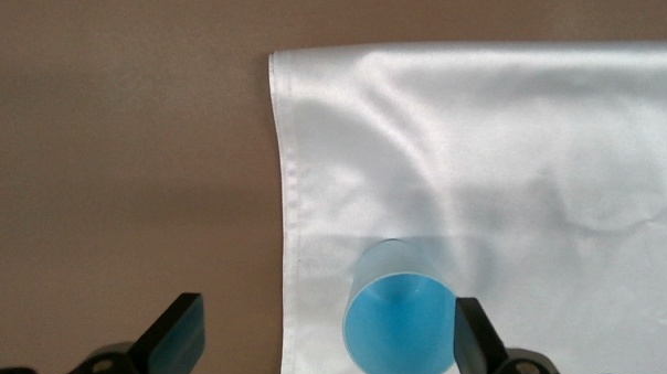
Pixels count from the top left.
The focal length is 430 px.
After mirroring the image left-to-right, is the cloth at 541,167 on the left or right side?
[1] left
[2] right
1
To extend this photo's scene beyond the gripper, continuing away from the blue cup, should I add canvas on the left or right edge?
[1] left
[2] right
1
